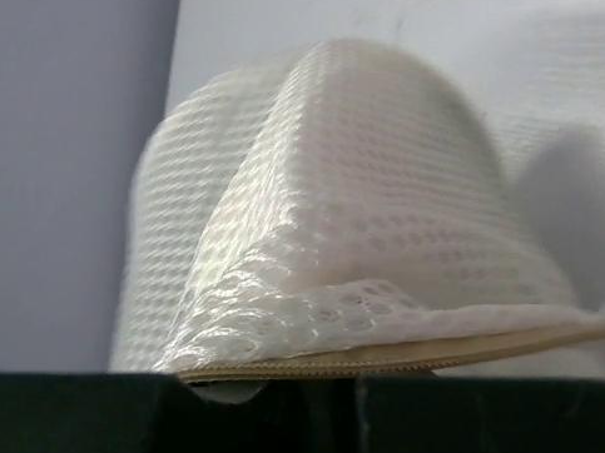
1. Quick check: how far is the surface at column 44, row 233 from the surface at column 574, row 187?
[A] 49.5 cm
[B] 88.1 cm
A
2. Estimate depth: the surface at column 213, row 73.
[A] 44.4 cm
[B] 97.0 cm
A
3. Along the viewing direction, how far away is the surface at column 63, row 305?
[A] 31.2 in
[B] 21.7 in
B
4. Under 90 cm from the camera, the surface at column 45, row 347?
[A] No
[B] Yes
B
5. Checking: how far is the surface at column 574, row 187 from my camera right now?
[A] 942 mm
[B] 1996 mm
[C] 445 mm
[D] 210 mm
D
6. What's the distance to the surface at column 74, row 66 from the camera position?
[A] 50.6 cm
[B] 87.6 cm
A
